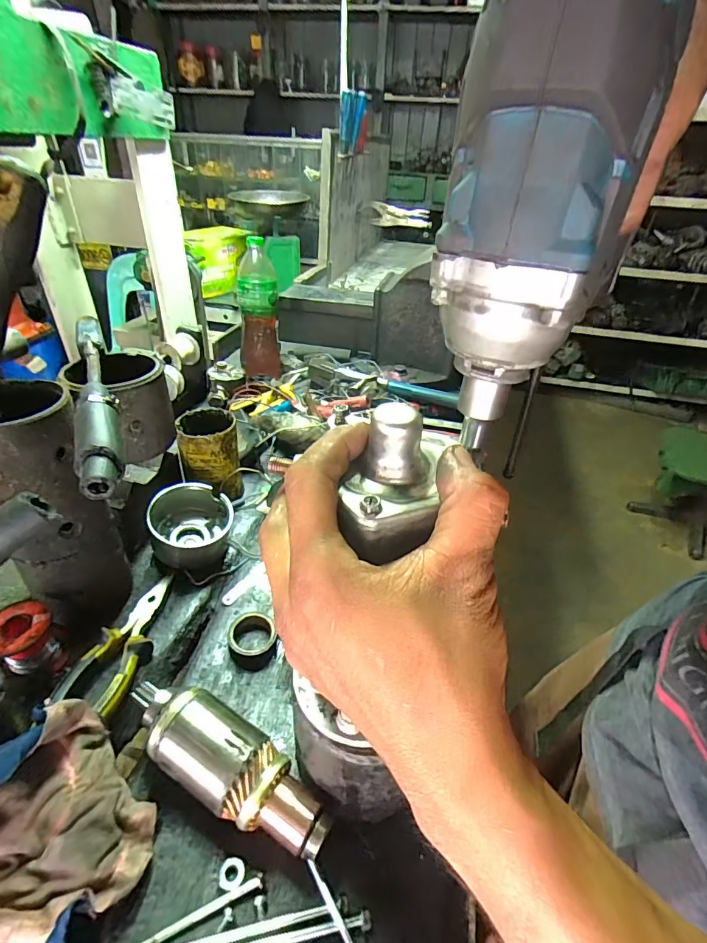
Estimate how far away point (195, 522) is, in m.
0.483
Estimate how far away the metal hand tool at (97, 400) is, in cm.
36.4
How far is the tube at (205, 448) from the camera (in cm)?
59.5
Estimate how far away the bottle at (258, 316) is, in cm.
87.4
